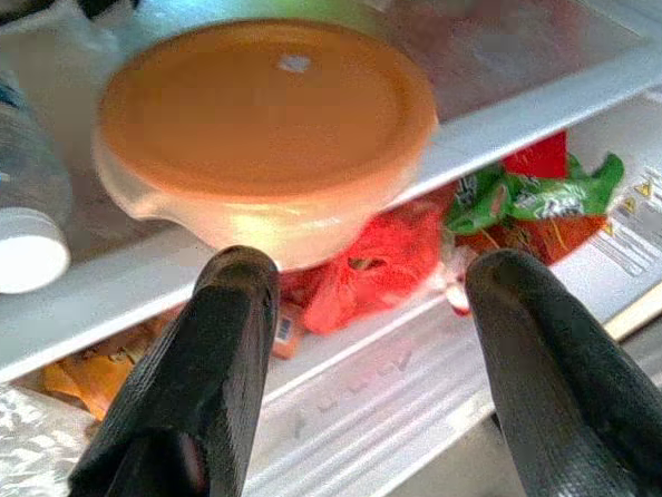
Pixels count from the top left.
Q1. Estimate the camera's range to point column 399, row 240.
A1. Looks like 36.8 cm.

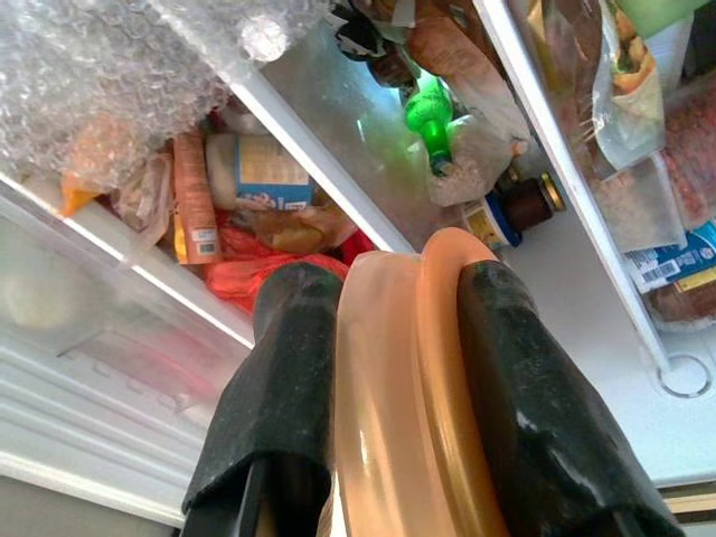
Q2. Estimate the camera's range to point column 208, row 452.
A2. Looks like 6.1 cm.

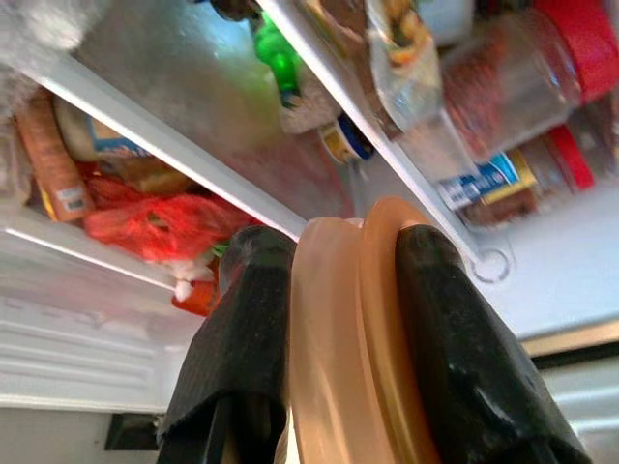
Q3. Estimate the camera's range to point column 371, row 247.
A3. Looks like 8.1 cm.

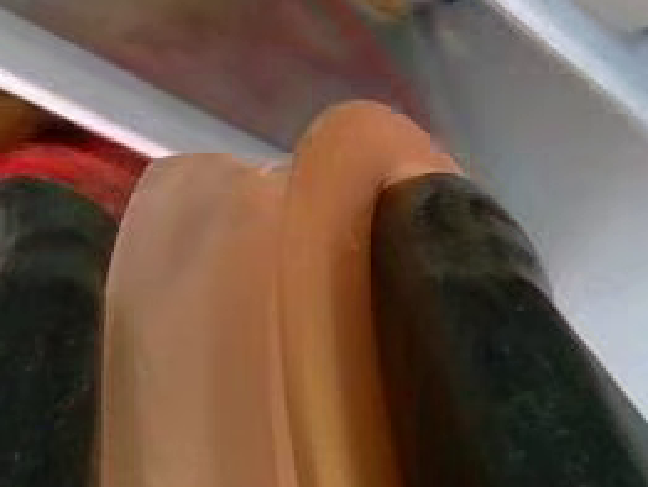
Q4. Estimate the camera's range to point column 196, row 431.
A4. Looks like 7.4 cm.

